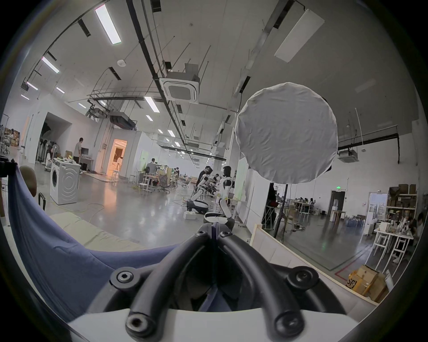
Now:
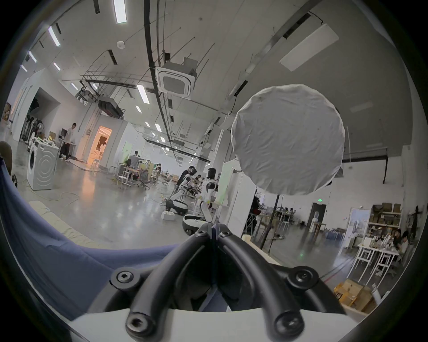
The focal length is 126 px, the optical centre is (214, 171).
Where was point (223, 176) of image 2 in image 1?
[239, 172]
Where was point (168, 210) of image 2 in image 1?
[190, 210]
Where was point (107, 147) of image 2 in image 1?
[124, 158]
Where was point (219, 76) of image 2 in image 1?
[222, 76]
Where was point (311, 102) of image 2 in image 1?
[299, 96]
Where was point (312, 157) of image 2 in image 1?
[308, 147]
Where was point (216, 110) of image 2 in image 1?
[225, 109]
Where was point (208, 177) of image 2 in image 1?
[224, 175]
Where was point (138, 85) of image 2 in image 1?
[145, 96]
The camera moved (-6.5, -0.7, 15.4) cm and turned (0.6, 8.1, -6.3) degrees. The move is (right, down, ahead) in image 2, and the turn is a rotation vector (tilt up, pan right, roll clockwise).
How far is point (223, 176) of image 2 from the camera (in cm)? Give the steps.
In image 1: (239, 172)
Lens distortion: small
Corrected for the turn = (239, 172) rotated by (-0.6, -8.1, 6.3) degrees = (221, 175)
Shift in x = 221 - 223 = -2 px, too small to triangulate
Depth ~ 432.8 cm
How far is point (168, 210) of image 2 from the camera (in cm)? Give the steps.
In image 1: (190, 210)
Lens distortion: small
Corrected for the turn = (190, 210) rotated by (-0.6, -8.1, 6.3) degrees = (166, 209)
Shift in x = 166 - 168 = -2 px, too small to triangulate
Depth ~ 346.5 cm
